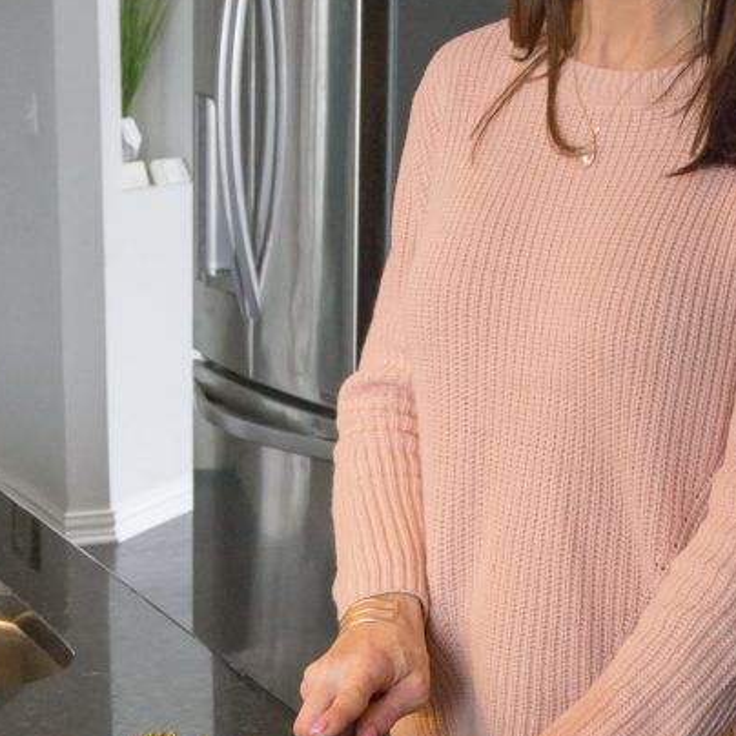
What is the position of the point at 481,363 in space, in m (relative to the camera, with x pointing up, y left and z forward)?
(0.00, -0.09, 1.67)

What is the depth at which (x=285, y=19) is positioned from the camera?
4005 millimetres

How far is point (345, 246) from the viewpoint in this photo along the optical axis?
12.9 feet

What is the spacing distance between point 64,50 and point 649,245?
458cm

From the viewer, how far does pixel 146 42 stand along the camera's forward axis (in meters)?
6.49

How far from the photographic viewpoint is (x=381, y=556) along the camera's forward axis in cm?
173

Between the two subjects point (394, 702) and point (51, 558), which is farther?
point (51, 558)

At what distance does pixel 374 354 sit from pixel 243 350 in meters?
2.43

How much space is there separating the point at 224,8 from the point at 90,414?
7.39ft

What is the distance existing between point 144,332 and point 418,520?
4.72m

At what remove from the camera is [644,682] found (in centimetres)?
151

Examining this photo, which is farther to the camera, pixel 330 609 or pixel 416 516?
pixel 330 609

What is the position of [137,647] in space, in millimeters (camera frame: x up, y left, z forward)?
(-262, 215, 1967)

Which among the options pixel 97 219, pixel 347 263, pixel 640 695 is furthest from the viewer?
pixel 97 219

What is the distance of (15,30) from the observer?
246 inches

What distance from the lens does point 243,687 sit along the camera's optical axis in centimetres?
185

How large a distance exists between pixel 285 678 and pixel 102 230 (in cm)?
231

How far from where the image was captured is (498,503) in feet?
5.45

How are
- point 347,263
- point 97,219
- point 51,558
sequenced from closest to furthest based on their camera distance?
point 51,558 → point 347,263 → point 97,219

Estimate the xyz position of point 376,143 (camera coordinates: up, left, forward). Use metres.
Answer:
(0.42, -0.02, 3.89)

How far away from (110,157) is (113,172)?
48 millimetres

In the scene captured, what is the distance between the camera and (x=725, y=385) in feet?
5.21

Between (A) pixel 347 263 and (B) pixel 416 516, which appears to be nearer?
(B) pixel 416 516
